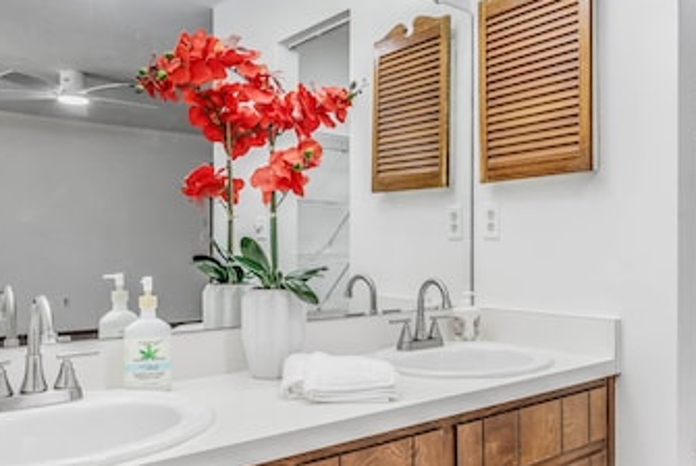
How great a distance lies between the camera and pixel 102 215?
5.21 feet

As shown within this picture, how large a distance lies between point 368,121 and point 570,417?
1.10 metres

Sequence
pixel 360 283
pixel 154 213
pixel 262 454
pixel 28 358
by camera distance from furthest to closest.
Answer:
pixel 360 283 > pixel 154 213 > pixel 28 358 > pixel 262 454

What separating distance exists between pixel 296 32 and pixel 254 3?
15 centimetres

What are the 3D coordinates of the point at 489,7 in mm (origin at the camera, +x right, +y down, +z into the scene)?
(471, -746, 2072)

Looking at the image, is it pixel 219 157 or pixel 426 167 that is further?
pixel 426 167

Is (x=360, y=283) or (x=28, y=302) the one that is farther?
(x=360, y=283)

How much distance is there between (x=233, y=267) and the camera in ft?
5.61

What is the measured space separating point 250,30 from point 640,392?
145 centimetres

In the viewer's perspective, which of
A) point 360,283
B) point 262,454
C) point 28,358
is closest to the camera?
point 262,454

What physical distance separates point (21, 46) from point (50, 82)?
0.09m

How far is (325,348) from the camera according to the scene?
1908 mm

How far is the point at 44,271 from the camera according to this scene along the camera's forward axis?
152 cm

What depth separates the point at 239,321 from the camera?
67.7 inches

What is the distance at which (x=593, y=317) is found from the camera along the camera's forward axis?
1.78 meters

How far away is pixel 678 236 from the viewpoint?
61.9 inches

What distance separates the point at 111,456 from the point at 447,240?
4.57 feet

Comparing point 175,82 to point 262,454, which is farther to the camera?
point 175,82

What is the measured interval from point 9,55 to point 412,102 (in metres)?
1.15

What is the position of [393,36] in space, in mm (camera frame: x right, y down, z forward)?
(160, -652, 2133)

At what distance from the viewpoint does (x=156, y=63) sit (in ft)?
5.38

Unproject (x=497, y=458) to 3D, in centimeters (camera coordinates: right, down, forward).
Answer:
(35, 52, 146)

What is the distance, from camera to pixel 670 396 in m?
1.60
